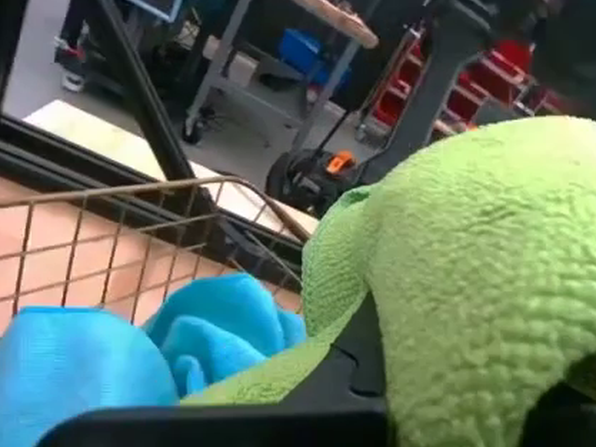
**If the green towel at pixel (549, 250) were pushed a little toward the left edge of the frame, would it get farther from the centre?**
no

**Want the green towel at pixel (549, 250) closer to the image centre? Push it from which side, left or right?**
right

